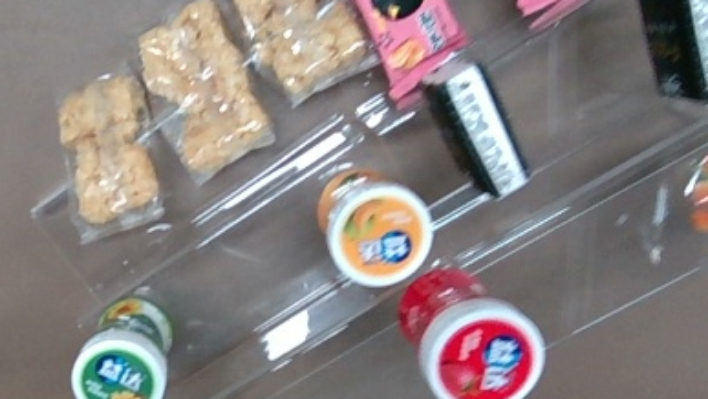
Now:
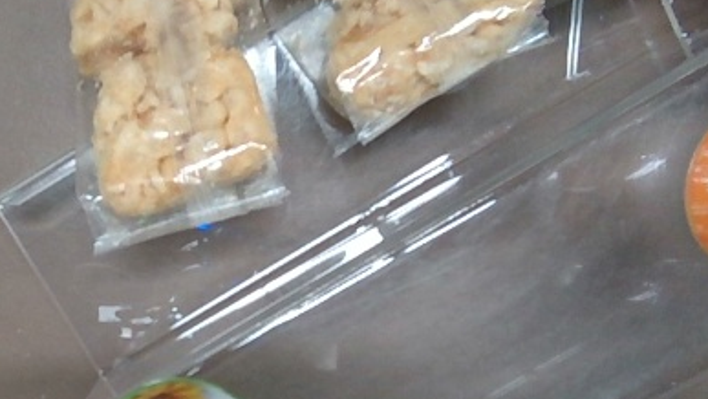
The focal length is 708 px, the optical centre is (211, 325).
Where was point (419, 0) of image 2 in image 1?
[219, 118]
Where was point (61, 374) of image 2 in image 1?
[72, 291]
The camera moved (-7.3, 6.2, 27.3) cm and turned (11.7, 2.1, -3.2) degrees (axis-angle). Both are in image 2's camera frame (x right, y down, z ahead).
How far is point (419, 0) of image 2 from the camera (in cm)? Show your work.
Same point in image 1: (219, 118)
Lens distortion: small
Corrected for the turn = (219, 118) rotated by (-11.7, -2.1, 3.2) degrees = (200, 268)
Disparity in y = 268 − 0 = 268 px
Pixels from centre = 268 − 325 = -57 px
Depth = (focal length × move down − pixels from centre × move ahead) ÷ disparity = (708 × 6.2 − (-57) × 27.3) ÷ 268 = (4389.6 − (-1556.1)) ÷ 268 = 5945.7 ÷ 268 = 22.2 cm
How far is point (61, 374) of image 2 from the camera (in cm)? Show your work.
Same point in image 1: (72, 291)
Lens distortion: small
Corrected for the turn = (72, 291) rotated by (-11.7, -2.1, 3.2) degrees = (41, 428)
Disparity in y = 428 − 374 = 54 px
Pixels from centre = 428 − 325 = 103 px
Depth = (focal length × move down − pixels from centre × move ahead) ÷ disparity = (708 × 6.2 − 103 × 27.3) ÷ 54 = (4389.6 − 2811.9) ÷ 54 = 1577.7 ÷ 54 = 29.2 cm
